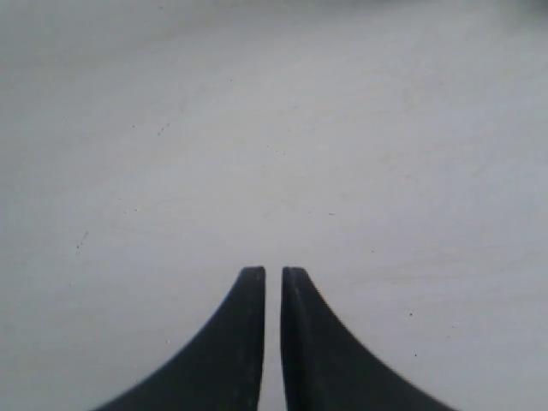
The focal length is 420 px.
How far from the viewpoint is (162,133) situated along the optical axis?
1.110ft

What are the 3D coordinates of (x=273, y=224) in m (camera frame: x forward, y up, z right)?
(0.325, -0.030, 0.001)

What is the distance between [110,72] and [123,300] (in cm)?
19.0

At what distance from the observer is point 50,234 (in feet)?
1.209

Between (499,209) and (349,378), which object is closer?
(349,378)

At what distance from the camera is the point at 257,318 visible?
90mm

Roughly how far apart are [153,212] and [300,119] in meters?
0.142

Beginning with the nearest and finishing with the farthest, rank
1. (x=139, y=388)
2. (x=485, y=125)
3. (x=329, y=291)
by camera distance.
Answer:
(x=139, y=388) < (x=485, y=125) < (x=329, y=291)

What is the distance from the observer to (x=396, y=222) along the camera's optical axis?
30.6 cm

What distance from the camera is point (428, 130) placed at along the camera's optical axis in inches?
11.66

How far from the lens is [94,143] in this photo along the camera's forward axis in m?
0.352

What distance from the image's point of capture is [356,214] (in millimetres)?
311

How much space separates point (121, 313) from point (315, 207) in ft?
0.625

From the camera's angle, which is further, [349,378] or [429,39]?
[429,39]

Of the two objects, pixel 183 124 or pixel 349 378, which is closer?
pixel 349 378

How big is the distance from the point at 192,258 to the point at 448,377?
0.692 ft

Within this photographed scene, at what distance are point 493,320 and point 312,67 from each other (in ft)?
0.724

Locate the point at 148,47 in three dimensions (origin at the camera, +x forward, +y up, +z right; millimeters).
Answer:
(334, 110, -98)

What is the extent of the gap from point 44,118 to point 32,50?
57 millimetres

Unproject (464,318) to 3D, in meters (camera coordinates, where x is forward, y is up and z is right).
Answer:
(0.302, -0.094, 0.136)

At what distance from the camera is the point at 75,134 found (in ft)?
1.164

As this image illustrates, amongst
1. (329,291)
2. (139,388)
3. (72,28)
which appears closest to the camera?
(139,388)

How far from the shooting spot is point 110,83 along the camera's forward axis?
34.4 cm
